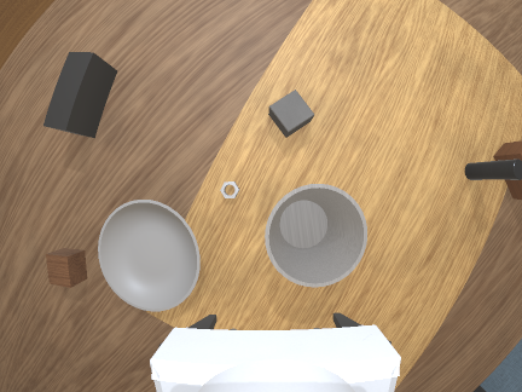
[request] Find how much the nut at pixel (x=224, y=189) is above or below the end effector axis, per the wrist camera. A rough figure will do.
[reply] up 79 millimetres
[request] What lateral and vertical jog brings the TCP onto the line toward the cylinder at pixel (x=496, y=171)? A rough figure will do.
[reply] right 231 millimetres, up 105 millimetres
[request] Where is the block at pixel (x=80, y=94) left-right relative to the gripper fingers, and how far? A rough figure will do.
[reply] left 191 millimetres
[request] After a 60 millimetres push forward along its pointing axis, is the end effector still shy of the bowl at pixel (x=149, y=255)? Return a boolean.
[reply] true
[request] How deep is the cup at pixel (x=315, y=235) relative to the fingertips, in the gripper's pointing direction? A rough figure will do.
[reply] approximately 125 millimetres
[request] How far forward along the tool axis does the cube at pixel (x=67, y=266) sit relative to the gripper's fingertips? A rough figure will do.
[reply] approximately 87 millimetres
